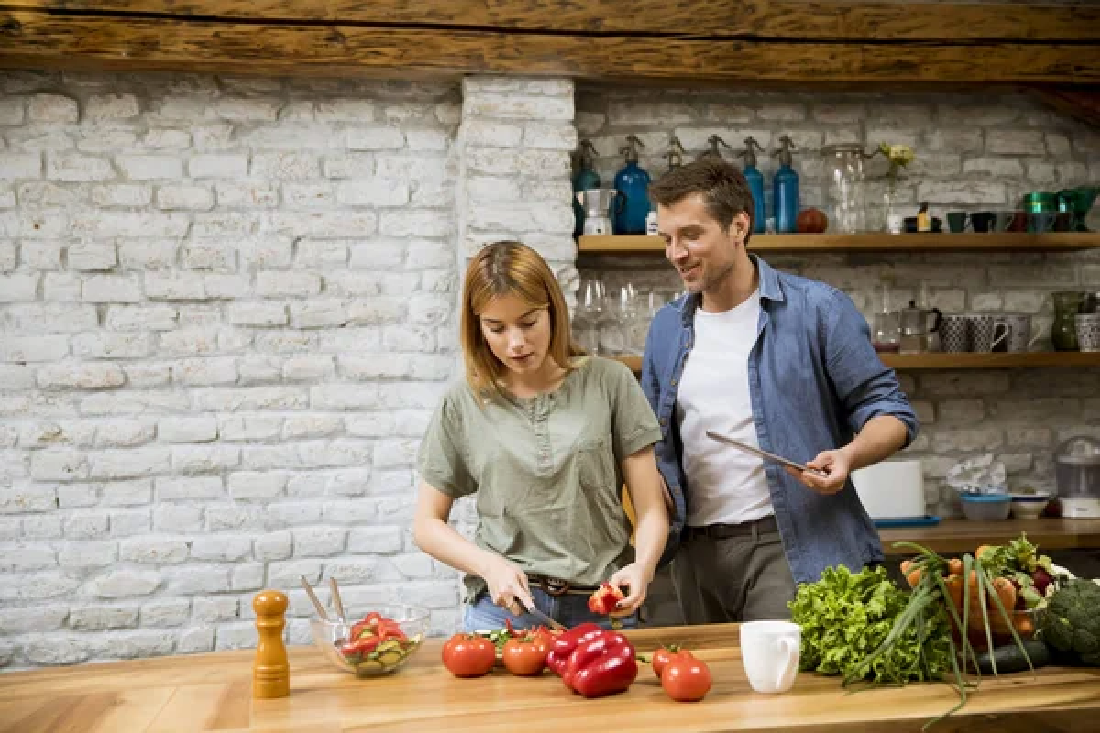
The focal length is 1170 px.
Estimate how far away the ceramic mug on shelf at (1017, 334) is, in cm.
452.7
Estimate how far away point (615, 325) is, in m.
4.383
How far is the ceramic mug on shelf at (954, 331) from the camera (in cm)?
449.6
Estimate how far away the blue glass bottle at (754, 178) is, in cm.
438.3
